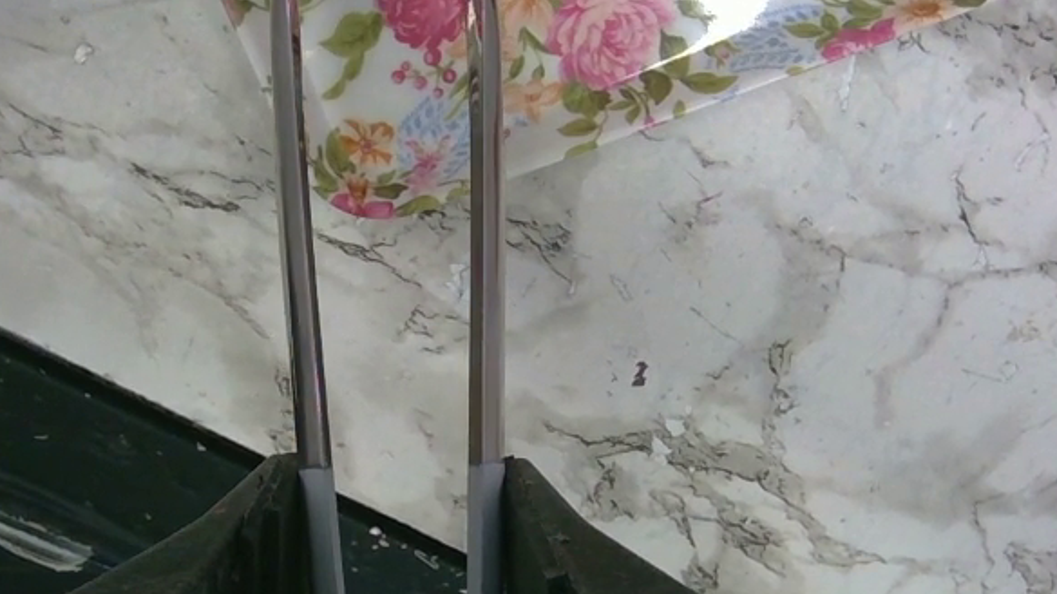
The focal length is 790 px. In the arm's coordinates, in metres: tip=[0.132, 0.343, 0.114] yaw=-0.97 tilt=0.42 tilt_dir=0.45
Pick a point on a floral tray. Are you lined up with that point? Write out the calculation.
Floral tray: pixel (656, 20)
Where the gripper would land: (394, 289)
Offset right in the image ≈ 0.070 m
Offset up in the image ≈ 0.074 m
Image right, in the arm's axes = (cos(yaw), sin(yaw)) = (cos(-0.97), sin(-0.97)) = (0.565, -0.825)
Image up, in the arm's axes = (-sin(yaw), cos(yaw)) = (0.825, 0.565)
Move = offset right · image right + offset up · image up = 0.070 · (0.565, -0.825) + 0.074 · (0.825, 0.565) = (0.101, -0.016) m
Target = tip + move = (0.132, 0.343) + (0.101, -0.016) = (0.233, 0.327) m
Distance to move = √(0.101² + (-0.016)²) = 0.102 m
Lined up (within 0.02 m)? 0.102 ≥ 0.02, so no
